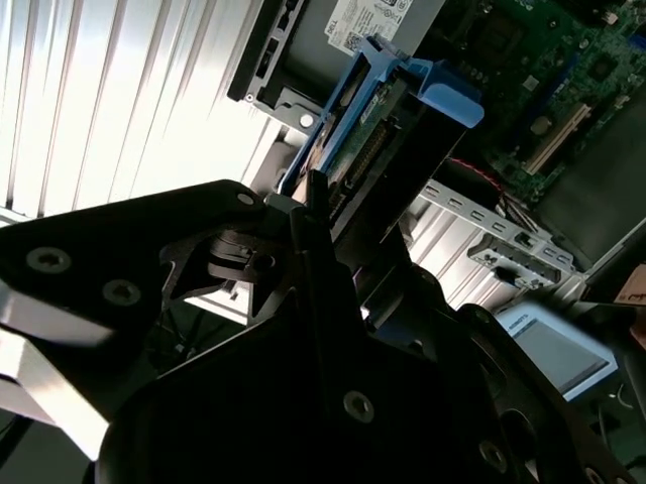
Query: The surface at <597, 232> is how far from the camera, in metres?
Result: ~0.385 m
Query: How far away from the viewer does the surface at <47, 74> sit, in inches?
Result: ~17.0 in
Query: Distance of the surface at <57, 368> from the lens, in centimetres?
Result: ~6.4 cm
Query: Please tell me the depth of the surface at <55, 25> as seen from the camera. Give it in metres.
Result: ~0.407 m
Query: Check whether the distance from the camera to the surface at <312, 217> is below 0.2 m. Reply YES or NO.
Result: YES
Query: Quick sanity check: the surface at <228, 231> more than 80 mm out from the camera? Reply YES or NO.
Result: YES
